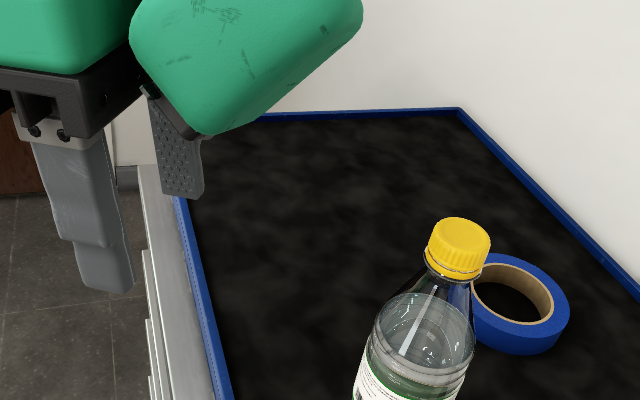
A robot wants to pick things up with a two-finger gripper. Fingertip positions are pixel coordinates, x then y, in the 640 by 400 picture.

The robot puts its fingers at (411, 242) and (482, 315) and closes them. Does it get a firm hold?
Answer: Yes

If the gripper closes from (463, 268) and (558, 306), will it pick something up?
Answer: No

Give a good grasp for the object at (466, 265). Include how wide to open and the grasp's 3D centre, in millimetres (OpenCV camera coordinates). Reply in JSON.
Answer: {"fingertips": [[401, 257], [494, 294]], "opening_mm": 54, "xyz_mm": [72, 43, 327]}

